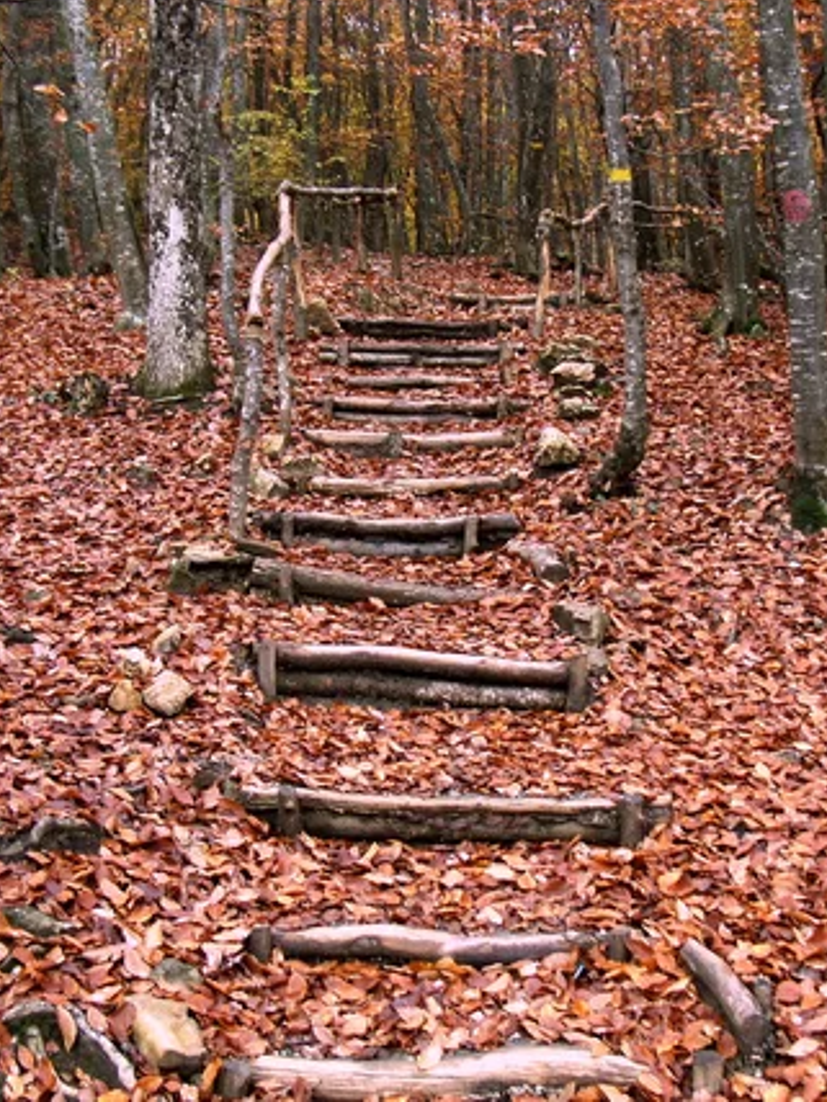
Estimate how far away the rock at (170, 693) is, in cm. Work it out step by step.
Edge pixels: (182, 675), (152, 712)
Real size ≈ 24.8 cm
Size in the image = √((182 - 152)² + (712 - 675)²) = 48 px
Focal length ≈ 1060 px
Depth = focal length × real size / size in the image = 1060 × 24.8 / 48 = 547.7 cm
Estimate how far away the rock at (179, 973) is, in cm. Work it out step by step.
Edge pixels: (152, 969), (201, 978)
Real size ≈ 18.9 cm
Size in the image = √((201 - 152)² + (978 - 969)²) = 50 px
Depth = focal length × real size / size in the image = 1060 × 18.9 / 50 = 400.7 cm
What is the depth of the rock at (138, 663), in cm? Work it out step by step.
Edge pixels: (114, 653), (163, 669)
Real size ≈ 27.9 cm
Size in the image = √((163 - 114)² + (669 - 653)²) = 52 px
Depth = focal length × real size / size in the image = 1060 × 27.9 / 52 = 568.7 cm
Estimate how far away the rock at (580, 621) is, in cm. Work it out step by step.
Edge pixels: (550, 612), (611, 629)
Real size ≈ 39.8 cm
Size in the image = √((611 - 550)² + (629 - 612)²) = 63 px
Depth = focal length × real size / size in the image = 1060 × 39.8 / 63 = 669.7 cm
